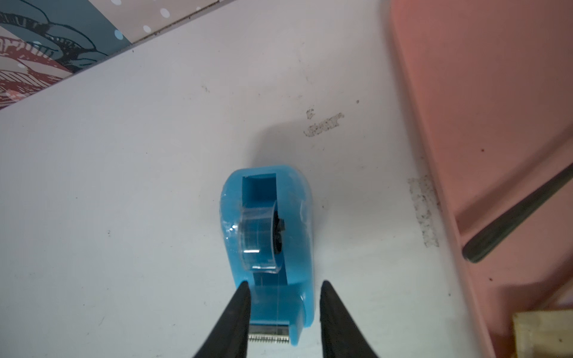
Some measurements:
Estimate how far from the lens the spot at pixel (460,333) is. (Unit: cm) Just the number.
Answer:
12.5
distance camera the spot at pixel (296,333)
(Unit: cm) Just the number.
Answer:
10.5
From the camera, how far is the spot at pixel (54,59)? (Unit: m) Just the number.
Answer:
0.234
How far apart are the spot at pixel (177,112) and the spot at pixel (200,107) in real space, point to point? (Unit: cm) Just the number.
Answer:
2.4
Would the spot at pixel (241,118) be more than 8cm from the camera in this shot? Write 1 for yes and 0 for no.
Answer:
1
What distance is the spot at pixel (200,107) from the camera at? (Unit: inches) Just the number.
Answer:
7.3
